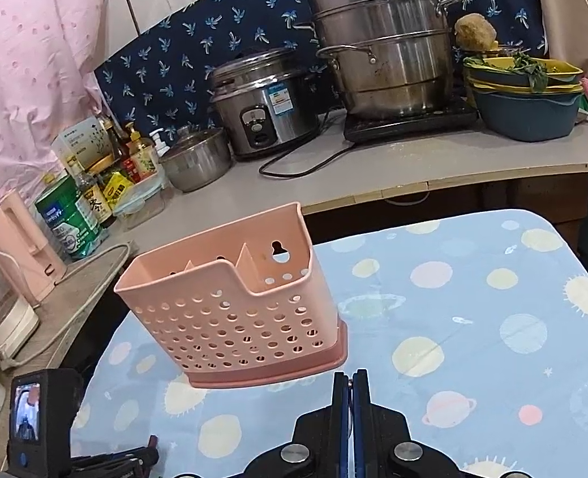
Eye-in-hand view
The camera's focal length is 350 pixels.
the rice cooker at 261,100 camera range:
0.781 m
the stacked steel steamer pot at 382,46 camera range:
0.582 m
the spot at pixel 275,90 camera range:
0.778 m
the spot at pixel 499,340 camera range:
0.265 m
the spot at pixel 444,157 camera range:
0.559 m
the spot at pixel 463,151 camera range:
0.565 m
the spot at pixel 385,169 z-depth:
0.585 m
